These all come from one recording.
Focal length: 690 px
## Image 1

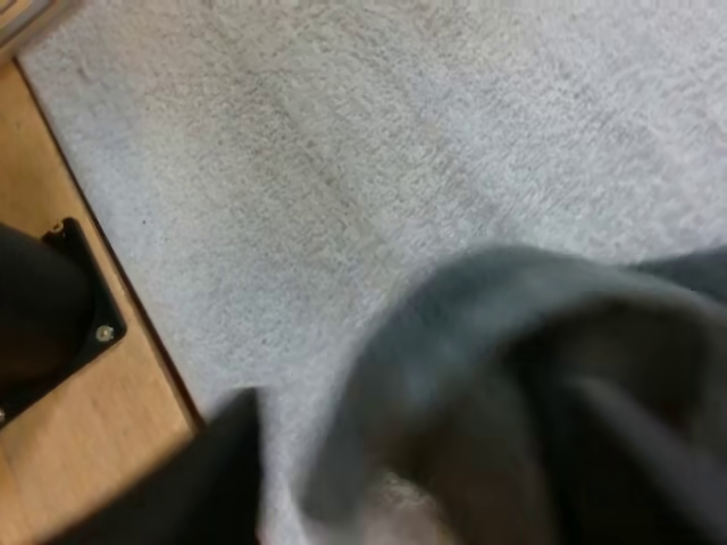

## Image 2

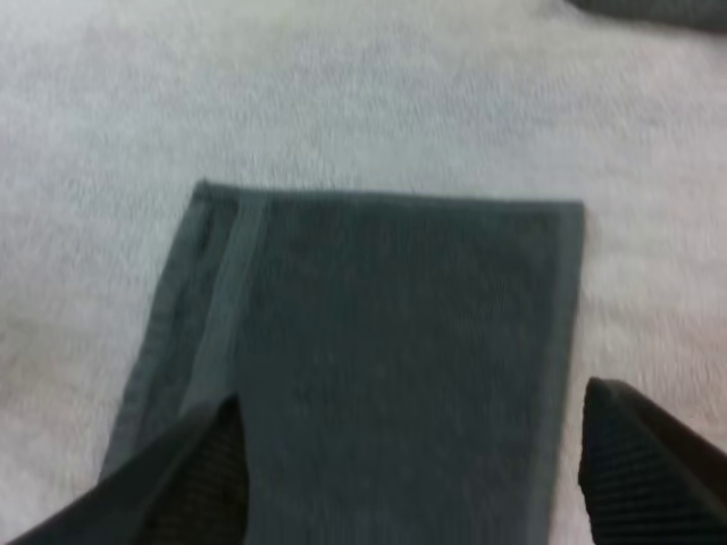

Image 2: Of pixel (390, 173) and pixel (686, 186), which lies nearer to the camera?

Pixel (686, 186), I think.

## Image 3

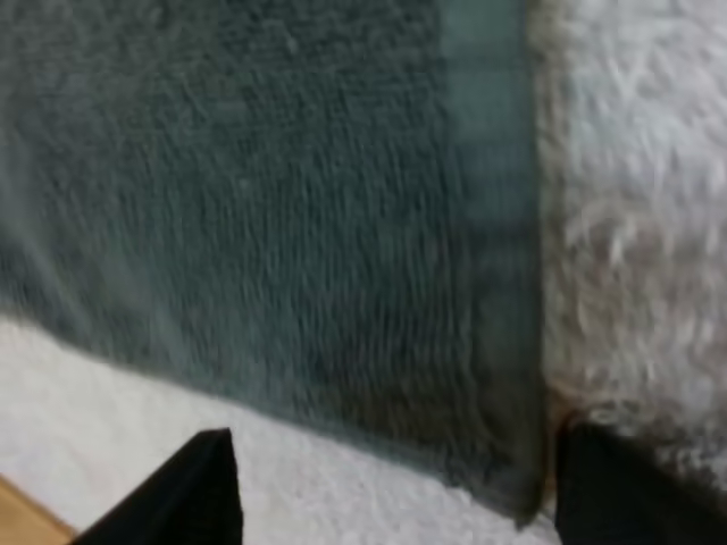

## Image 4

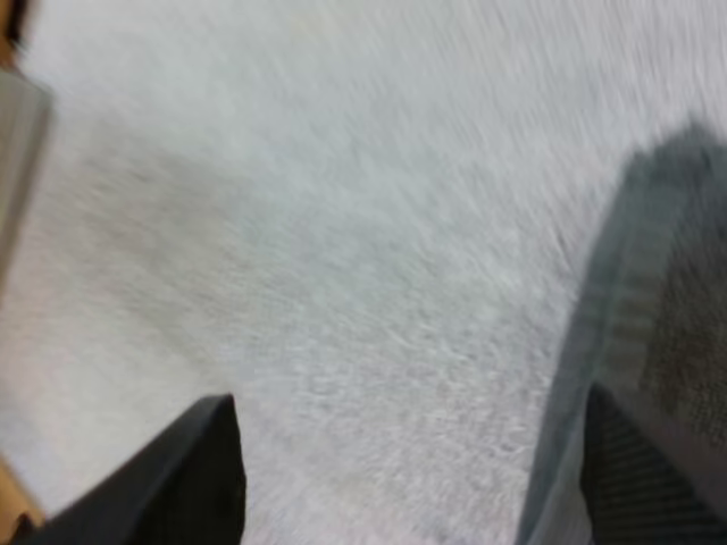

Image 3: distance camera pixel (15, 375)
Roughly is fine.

The depth is 271 millimetres.

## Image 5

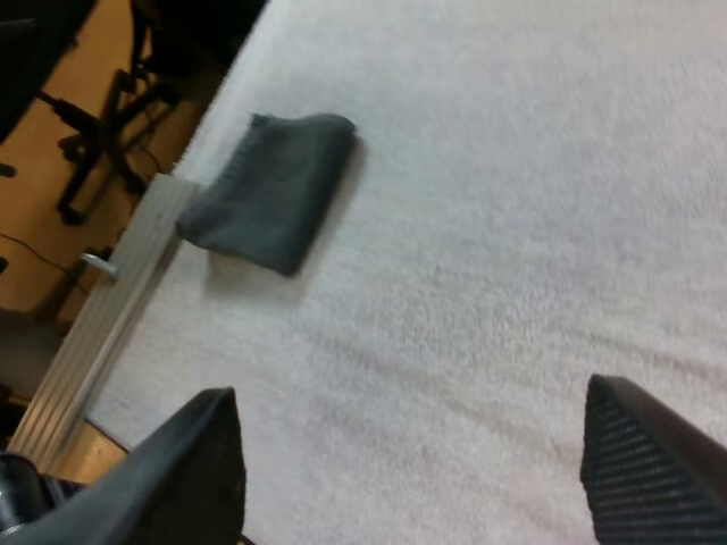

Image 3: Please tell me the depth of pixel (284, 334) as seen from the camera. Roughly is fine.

Maybe 158 millimetres.

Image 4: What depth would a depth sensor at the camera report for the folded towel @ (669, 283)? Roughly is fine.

The depth is 236 millimetres.

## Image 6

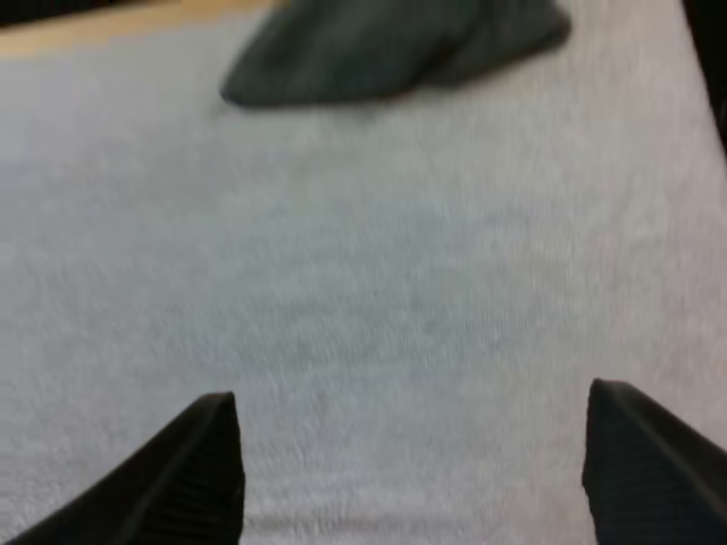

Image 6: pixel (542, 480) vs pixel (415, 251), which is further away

Pixel (415, 251) is more distant.

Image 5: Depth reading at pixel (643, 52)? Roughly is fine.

Around 478 millimetres.

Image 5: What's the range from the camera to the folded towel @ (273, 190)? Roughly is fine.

The folded towel @ (273, 190) sits about 599 millimetres away.

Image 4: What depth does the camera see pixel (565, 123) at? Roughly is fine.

The camera is 263 millimetres from pixel (565, 123).

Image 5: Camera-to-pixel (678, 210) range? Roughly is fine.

Depth: 416 millimetres.

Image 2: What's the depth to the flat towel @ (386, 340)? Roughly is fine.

Its depth is about 426 millimetres.

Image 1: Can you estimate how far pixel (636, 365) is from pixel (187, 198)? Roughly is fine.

About 219 millimetres.

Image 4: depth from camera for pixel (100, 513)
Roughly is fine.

Roughly 77 millimetres from the viewpoint.

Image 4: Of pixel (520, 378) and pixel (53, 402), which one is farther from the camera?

My answer is pixel (53, 402).

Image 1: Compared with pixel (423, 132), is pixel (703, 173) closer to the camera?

Yes.

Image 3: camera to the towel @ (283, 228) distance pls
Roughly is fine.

Roughly 140 millimetres.

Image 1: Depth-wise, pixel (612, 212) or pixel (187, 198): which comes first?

That's pixel (612, 212).

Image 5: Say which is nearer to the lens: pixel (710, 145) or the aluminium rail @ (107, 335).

pixel (710, 145)

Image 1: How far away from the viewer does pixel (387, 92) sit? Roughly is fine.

I'd estimate 323 millimetres.

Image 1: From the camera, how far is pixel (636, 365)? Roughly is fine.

I'd estimate 250 millimetres.

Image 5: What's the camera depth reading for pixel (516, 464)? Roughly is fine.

It's roughly 410 millimetres from the lens.

